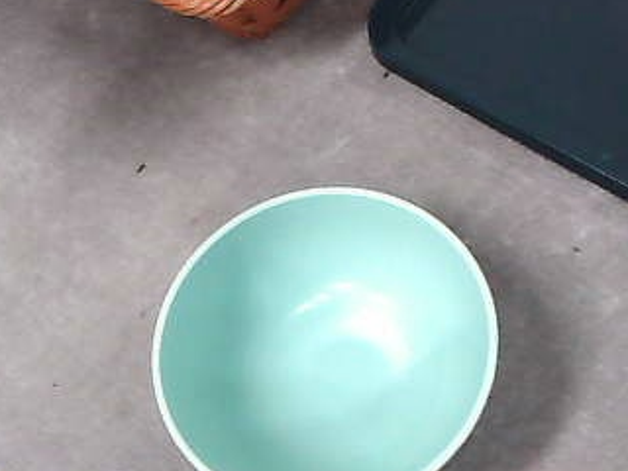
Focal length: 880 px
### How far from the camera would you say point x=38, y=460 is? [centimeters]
36.5cm.

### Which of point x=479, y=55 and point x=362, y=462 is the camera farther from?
Point x=479, y=55.

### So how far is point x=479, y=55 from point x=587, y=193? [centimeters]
8.1cm.

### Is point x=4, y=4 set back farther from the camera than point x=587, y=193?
Yes.

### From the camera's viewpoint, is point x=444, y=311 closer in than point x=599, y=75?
Yes.

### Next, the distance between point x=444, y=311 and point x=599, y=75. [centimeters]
13.1cm.

